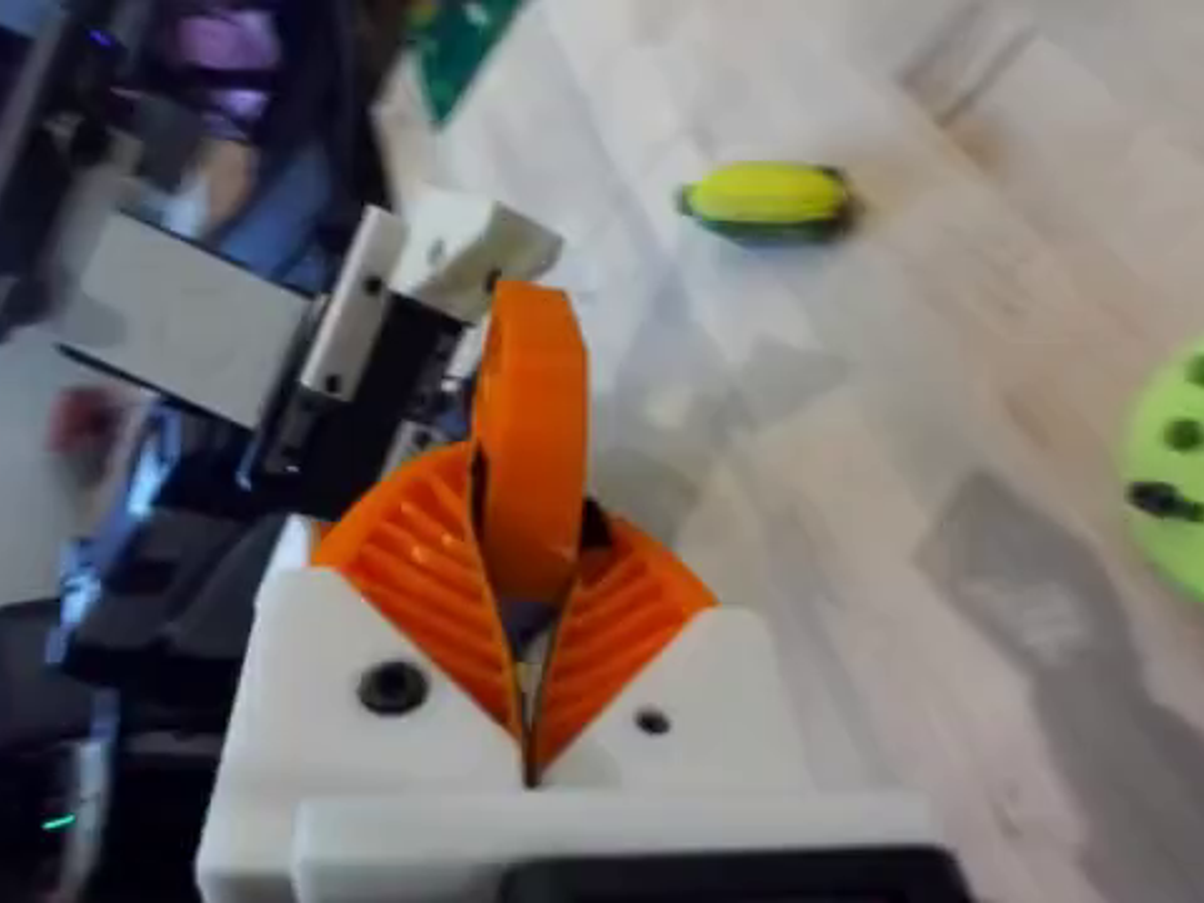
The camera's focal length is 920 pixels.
Could you tell me the width of the vegetable? (in millimeters)
Answer:
37
Tell me the distance from the viewpoint to the vegetable. (in millimeters)
Answer:
405
